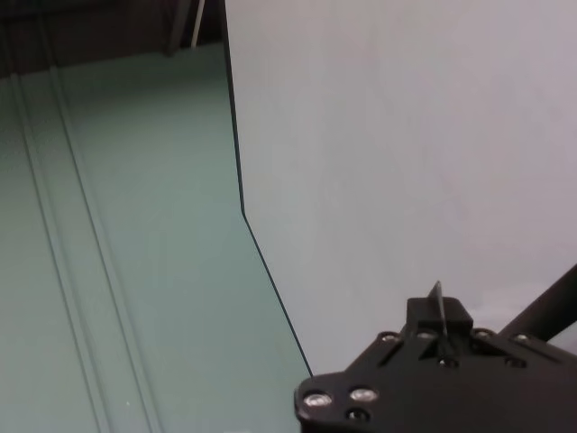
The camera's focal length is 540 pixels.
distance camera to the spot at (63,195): 1.67 m.
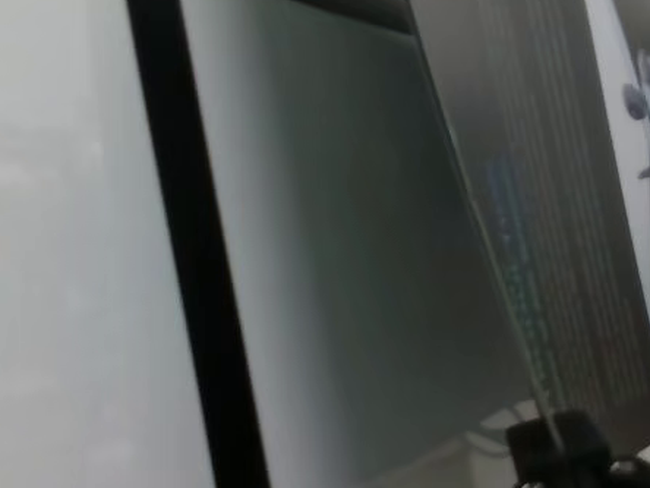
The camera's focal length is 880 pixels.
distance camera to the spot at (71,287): 0.25 m.
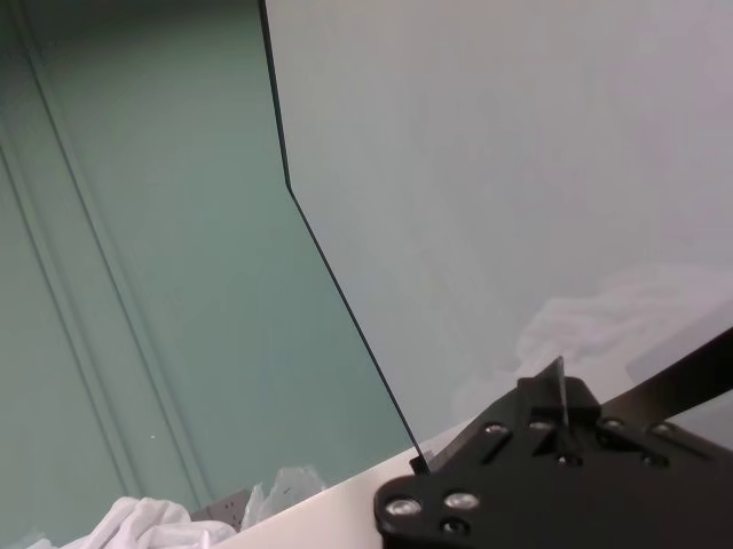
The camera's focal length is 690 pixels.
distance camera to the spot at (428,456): 0.75 m.
